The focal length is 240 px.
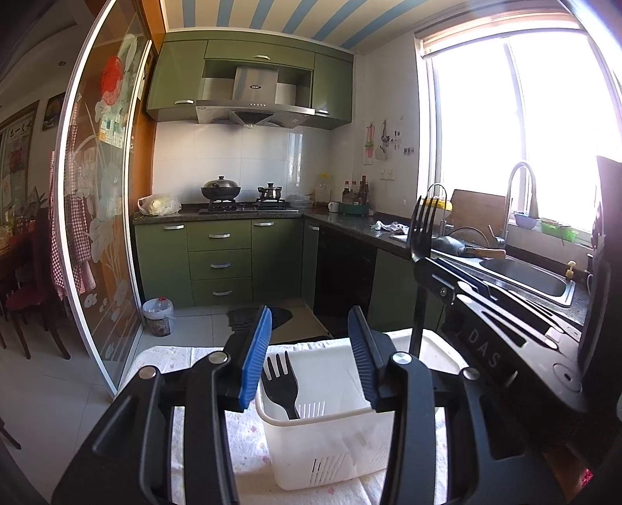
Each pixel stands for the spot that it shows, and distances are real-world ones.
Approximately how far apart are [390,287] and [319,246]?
2.357 ft

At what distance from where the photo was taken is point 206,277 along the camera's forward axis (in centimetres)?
168.9

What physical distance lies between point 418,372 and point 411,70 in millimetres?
2009

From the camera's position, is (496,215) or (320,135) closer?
(496,215)

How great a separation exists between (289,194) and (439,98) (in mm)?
1636

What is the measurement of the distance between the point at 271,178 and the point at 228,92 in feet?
3.270

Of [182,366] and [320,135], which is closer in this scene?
[182,366]

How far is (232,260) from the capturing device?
1732 millimetres

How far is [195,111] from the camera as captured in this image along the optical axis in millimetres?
1553

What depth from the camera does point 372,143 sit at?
1.826 m

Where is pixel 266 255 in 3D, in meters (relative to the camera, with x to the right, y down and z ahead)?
(-0.327, 0.009, 1.824)

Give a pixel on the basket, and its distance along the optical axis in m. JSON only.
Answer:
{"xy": [331, 423], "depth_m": 0.110}

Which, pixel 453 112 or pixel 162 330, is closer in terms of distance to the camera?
pixel 453 112

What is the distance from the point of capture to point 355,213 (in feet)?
6.264

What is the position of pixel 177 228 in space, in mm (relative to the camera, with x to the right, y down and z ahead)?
(-926, -179, 1496)

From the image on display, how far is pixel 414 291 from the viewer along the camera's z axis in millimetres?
832

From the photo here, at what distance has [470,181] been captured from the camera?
118.4 centimetres

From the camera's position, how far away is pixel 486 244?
2.898 ft
